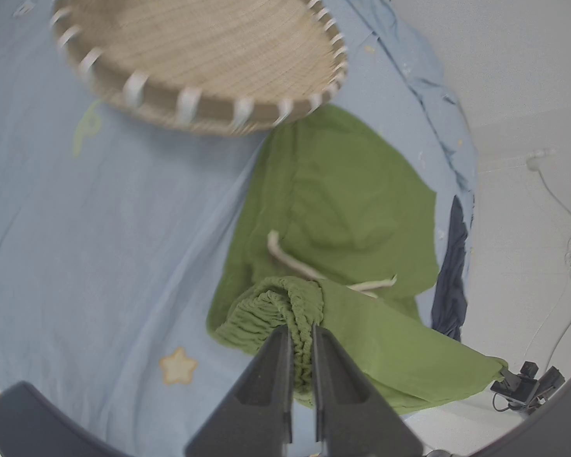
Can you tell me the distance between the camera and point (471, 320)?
2.129ft

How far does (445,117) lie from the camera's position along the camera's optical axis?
51.3 centimetres

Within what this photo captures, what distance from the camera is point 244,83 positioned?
185 mm

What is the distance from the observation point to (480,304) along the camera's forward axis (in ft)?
2.13

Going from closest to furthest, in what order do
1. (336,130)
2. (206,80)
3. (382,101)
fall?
(206,80) → (336,130) → (382,101)

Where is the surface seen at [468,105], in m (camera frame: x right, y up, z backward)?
(1.410, 0.959, -1.035)

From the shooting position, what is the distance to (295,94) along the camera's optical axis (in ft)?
0.61

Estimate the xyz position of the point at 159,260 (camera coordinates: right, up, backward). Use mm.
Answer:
(-103, -26, -150)

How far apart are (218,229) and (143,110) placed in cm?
11.3

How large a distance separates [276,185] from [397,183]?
0.854 ft

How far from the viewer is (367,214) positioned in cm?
25.7

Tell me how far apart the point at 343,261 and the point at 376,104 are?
0.32 metres

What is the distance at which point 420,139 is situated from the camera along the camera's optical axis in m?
0.45

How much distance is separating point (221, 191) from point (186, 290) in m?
0.09

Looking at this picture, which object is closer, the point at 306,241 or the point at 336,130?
the point at 306,241

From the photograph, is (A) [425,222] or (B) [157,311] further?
(A) [425,222]

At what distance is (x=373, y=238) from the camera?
262 mm

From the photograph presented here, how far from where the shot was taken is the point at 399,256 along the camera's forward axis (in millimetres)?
311

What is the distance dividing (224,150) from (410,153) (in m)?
0.42

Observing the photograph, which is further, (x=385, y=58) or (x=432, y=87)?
(x=432, y=87)

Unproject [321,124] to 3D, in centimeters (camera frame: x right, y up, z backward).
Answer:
(4.4, 12.9, -22.9)

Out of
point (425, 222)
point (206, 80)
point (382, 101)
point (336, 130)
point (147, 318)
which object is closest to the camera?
point (147, 318)

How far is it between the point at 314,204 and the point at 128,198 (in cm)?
17.3
